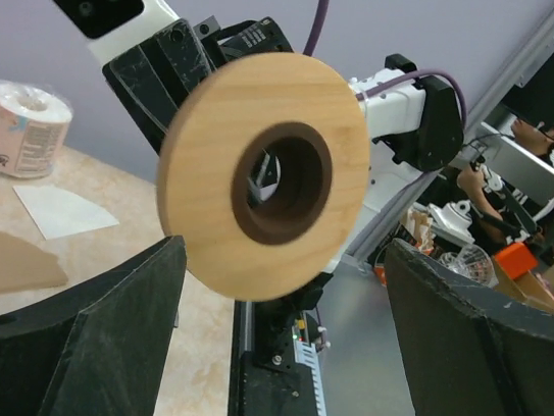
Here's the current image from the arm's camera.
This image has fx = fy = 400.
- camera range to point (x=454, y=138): 46.2 centimeters
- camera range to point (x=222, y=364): 54.9 centimeters
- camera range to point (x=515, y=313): 7.9 centimeters
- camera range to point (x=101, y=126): 78.4 centimeters
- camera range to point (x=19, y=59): 71.5 centimeters
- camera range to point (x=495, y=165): 110.9 centimeters
